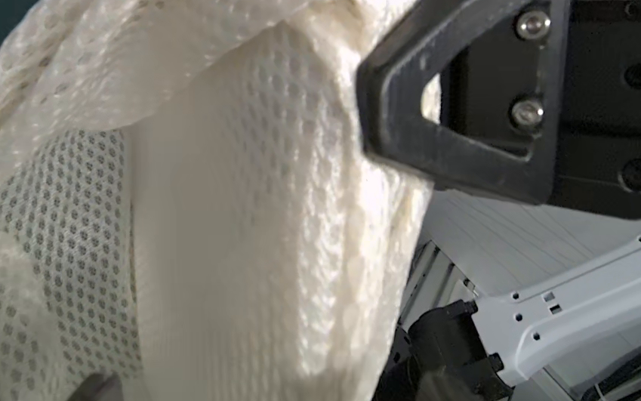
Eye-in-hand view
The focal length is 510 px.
Please compute the straight-line distance between the spot at pixel (374, 301) and the spot at pixel (548, 189). In centimetres, please. Number only.
Answer: 6.6
What distance is the spot at pixel (404, 271) from the camera at (centimetres)? Number only.
Answer: 11.4
Which is closer to where the photo was taken from, the spot at pixel (68, 13) or the spot at pixel (548, 189)?
Answer: spot at pixel (68, 13)
Roughly how far is the spot at pixel (68, 13) from the spot at pixel (599, 272) in the actual scene (centimetres)? Number only.
Answer: 49.0
Between the spot at pixel (293, 316) and the spot at pixel (519, 95), what's the distance (centimetres)? Number only.
Answer: 7.6
